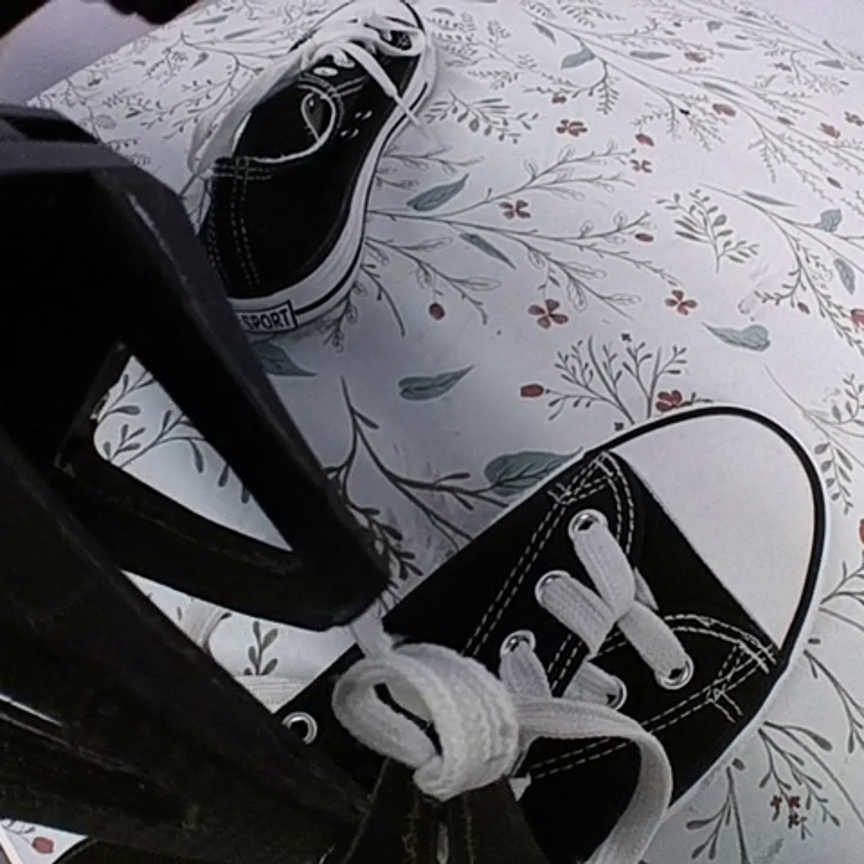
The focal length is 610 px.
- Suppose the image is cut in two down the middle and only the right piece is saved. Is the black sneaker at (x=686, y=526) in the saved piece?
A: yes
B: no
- A
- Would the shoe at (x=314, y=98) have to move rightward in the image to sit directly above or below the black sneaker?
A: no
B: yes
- B
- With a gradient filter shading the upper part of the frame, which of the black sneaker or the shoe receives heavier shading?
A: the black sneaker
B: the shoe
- B
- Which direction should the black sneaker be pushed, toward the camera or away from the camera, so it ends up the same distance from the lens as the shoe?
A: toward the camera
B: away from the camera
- B
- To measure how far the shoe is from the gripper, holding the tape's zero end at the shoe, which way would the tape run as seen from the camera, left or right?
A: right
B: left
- A
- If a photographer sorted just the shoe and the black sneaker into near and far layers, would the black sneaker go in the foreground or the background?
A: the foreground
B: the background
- A
